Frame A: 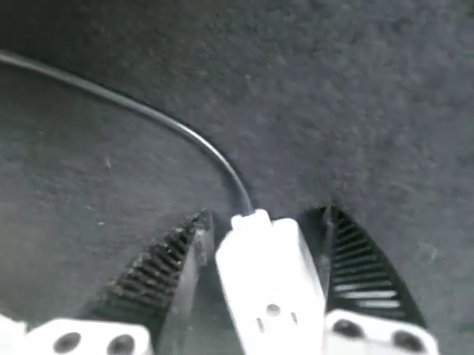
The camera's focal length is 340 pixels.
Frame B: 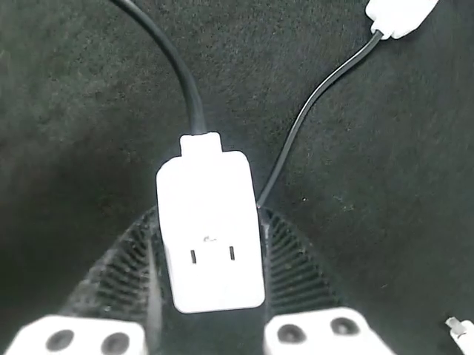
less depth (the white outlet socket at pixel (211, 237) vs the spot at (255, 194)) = the white outlet socket at pixel (211, 237)
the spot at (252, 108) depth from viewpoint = 0.189 metres
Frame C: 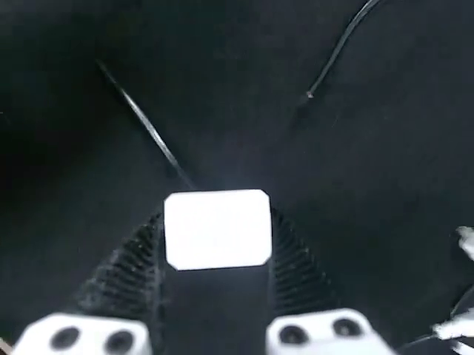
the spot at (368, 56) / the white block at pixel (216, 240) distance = 0.174 metres
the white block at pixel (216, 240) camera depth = 0.104 metres
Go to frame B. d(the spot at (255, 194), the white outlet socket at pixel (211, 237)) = 0.089 metres
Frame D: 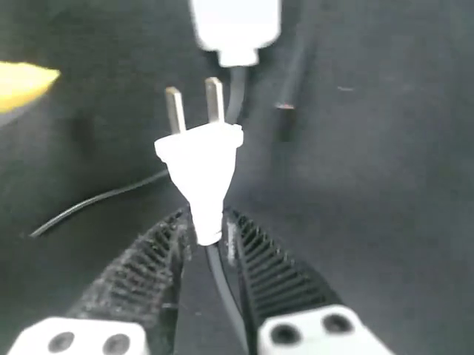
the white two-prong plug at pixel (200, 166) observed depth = 0.114 metres
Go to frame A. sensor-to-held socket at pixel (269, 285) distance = 0.112 metres
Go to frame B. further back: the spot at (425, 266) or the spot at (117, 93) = the spot at (425, 266)
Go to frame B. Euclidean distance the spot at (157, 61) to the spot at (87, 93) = 0.040 metres
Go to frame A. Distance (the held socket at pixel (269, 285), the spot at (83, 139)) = 0.078 metres
